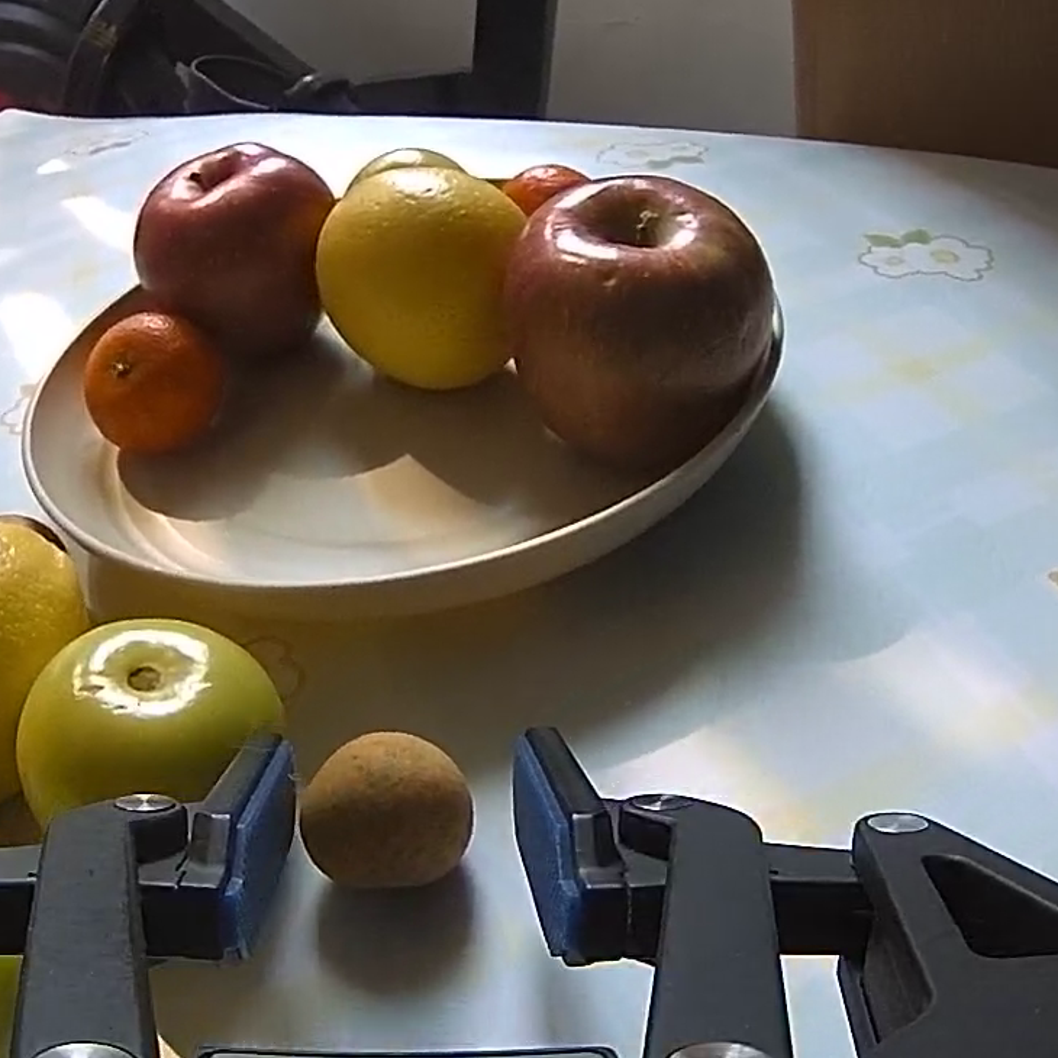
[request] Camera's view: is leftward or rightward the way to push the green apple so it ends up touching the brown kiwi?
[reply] rightward
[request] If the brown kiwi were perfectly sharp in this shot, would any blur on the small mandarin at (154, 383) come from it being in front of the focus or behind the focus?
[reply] behind the focus
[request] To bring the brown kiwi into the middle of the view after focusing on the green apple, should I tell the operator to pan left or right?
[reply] right
